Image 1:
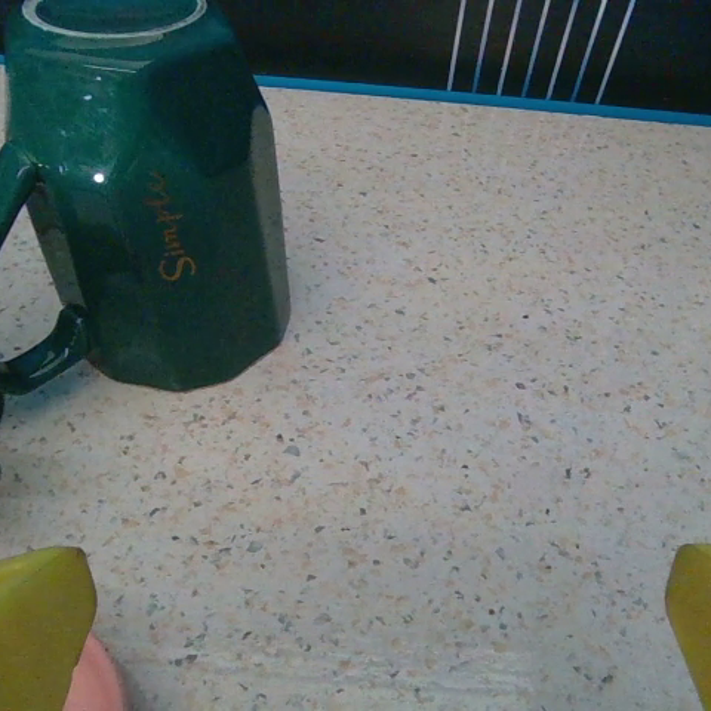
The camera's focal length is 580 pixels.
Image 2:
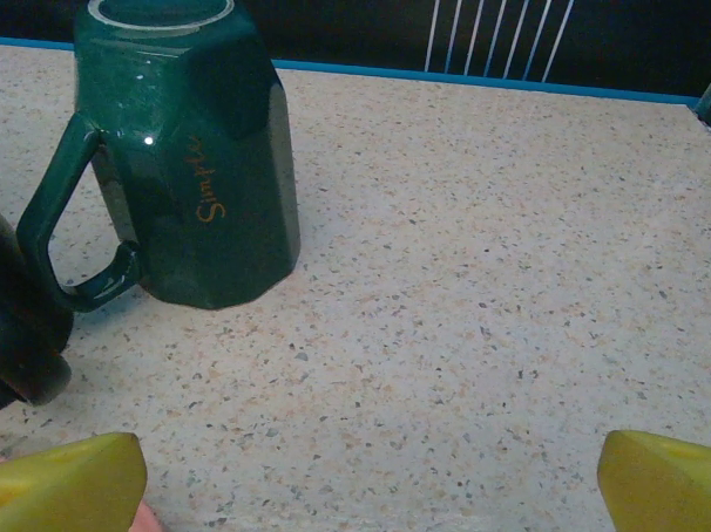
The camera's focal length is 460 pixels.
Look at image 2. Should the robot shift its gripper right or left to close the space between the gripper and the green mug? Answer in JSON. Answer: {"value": "left"}
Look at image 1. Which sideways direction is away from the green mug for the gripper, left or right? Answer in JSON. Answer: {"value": "right"}
